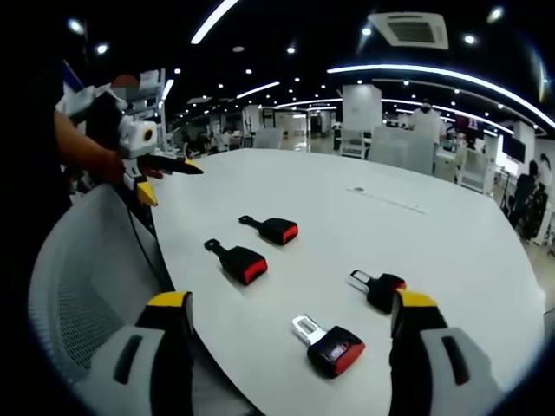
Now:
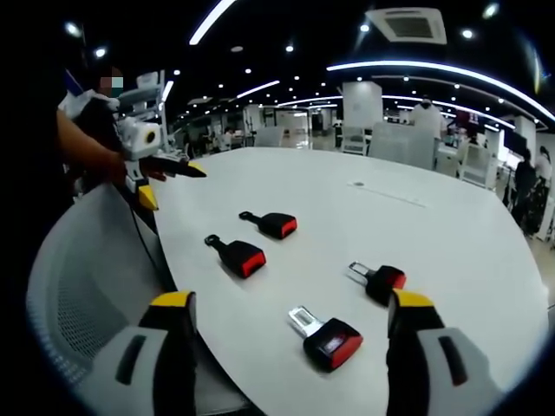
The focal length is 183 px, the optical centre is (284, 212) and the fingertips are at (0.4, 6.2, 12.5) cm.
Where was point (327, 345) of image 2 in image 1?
[331, 353]
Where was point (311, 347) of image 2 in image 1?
[315, 354]
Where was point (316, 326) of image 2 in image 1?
[320, 334]
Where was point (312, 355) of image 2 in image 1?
[316, 363]
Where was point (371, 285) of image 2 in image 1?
[373, 293]
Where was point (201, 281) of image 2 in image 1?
[202, 287]
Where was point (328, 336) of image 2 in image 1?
[331, 344]
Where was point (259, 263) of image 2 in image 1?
[261, 269]
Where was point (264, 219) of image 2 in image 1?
[265, 224]
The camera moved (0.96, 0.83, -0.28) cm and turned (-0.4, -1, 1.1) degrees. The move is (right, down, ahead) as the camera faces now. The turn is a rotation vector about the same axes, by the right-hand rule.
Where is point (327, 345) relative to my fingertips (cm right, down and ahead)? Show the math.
Match in image 1: (331, 353)
Lens distortion: too large to triangulate
Estimated depth ≈ 13.7 cm
Right of the camera ≈ 4.1 cm
Down from the camera ≈ 12.8 cm
Offset = (right, down, depth) - fingertips = (4.1, 12.8, 13.7) - (0.4, 6.2, 12.5) = (3.7, 6.6, 1.2) cm
Between the fingers? no
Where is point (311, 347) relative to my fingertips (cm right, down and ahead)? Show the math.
Match in image 1: (315, 354)
Lens distortion: too large to triangulate
Estimated depth ≈ 14.2 cm
Right of the camera ≈ 2.6 cm
Down from the camera ≈ 13.2 cm
Offset = (right, down, depth) - fingertips = (2.6, 13.2, 14.2) - (0.4, 6.2, 12.5) = (2.2, 7.0, 1.7) cm
Between the fingers? no
